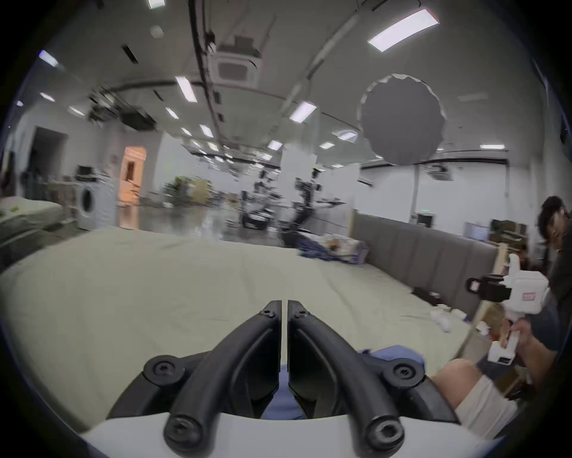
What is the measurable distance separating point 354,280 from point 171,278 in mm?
892

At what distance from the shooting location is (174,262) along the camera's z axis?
68.2 centimetres

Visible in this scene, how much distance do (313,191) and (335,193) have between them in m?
0.993

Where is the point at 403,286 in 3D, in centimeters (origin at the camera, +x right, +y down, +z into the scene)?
(69.4, 33.9, 81.2)

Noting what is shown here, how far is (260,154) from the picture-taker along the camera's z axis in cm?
800.8

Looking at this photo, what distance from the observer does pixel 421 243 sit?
755mm

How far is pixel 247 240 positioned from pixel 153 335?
3.525 metres

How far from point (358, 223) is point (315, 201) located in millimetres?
1617

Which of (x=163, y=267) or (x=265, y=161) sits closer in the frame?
(x=163, y=267)

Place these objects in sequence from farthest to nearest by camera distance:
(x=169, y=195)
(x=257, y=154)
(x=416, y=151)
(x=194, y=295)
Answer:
(x=257, y=154) > (x=169, y=195) > (x=416, y=151) > (x=194, y=295)

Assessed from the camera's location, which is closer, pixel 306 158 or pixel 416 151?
pixel 416 151

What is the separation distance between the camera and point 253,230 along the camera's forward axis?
4.418 meters

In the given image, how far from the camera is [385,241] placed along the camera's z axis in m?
1.014

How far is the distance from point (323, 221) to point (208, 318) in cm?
381.9

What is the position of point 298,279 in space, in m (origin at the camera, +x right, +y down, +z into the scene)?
(0.059, 0.241, 0.794)

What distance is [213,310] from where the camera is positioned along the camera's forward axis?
1.426 ft

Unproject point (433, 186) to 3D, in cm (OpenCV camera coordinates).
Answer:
(678.3, -199.9, 571.6)

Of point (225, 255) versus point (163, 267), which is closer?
point (163, 267)

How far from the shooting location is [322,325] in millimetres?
78

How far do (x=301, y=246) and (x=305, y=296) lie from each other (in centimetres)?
68.4

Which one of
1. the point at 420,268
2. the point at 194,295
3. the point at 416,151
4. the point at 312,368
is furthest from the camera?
the point at 416,151

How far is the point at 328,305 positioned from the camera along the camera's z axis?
583mm

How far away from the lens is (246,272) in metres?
0.773
